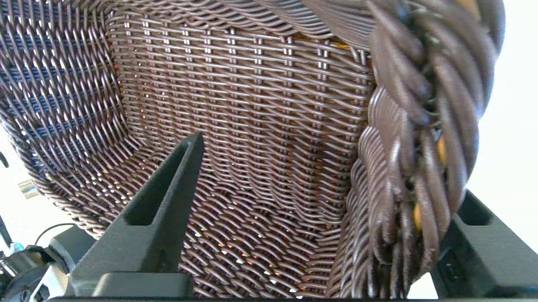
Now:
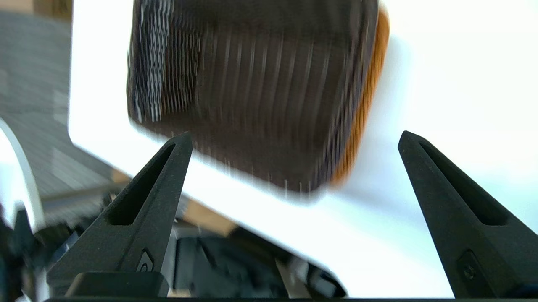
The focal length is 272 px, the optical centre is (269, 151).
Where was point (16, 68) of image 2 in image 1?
out of view
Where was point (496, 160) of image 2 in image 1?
out of view
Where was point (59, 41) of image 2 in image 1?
out of view
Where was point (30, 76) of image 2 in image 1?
out of view
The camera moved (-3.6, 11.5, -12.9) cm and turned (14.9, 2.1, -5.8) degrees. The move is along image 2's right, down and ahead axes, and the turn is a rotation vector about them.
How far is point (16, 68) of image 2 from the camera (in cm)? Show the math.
In image 1: out of view, so can't triangulate
Depth ≈ 258.6 cm
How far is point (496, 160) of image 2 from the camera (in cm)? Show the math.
In image 1: out of view, so can't triangulate
Depth ≈ 30.4 cm
